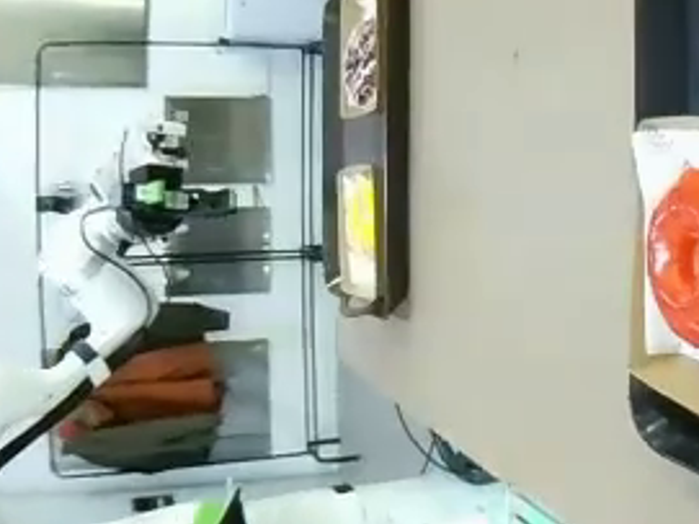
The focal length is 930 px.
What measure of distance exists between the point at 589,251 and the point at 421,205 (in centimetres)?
33.2

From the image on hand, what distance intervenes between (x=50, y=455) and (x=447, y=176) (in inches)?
150.42

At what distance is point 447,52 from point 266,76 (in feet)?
12.56

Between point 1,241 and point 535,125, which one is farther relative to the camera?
point 1,241

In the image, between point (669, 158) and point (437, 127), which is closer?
point (669, 158)

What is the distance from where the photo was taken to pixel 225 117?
454.2 centimetres

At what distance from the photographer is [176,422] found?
163.71 inches

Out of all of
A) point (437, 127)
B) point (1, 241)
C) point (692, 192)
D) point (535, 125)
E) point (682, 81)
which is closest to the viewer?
point (692, 192)

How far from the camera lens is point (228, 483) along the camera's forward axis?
4.48m

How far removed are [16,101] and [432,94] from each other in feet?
12.64

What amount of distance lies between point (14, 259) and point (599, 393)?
13.458 ft

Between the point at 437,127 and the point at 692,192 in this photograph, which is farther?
the point at 437,127

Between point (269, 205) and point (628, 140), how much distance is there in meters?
4.07

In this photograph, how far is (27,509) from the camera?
13.853 feet

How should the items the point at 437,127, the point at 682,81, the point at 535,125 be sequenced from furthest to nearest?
the point at 437,127 → the point at 535,125 → the point at 682,81

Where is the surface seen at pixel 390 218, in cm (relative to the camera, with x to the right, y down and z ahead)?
(4.2, -4.6, 97.4)

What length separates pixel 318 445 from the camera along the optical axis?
4626 millimetres

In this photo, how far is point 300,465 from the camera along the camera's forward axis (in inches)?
180.84

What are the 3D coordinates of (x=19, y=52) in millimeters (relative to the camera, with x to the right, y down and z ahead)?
(-1628, -999, 4304)

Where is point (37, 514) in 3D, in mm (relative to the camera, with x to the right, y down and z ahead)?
(-1525, 1198, 4234)

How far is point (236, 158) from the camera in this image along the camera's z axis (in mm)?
4555

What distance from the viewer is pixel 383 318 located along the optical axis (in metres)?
1.01

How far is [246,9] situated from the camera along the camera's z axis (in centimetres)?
446.9
